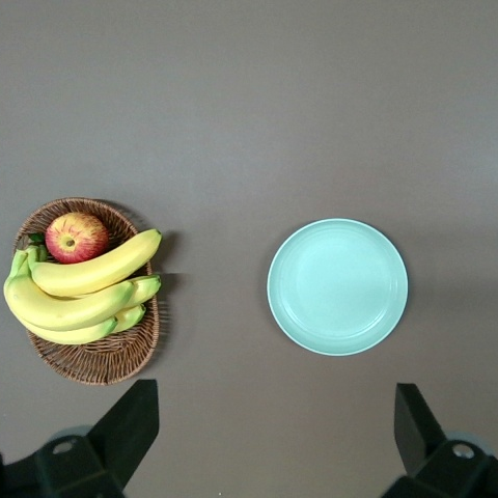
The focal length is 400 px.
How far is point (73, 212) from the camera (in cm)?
54.7
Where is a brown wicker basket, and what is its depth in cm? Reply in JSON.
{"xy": [109, 360], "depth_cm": 61.3}
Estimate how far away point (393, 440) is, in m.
0.624
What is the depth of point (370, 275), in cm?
58.5
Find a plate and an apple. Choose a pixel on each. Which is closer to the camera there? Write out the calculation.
Plate: at (337, 279), depth ≈ 58.9 cm
Apple: at (77, 236), depth ≈ 53.1 cm
Compare the depths: 53.1 < 58.9
Answer: apple
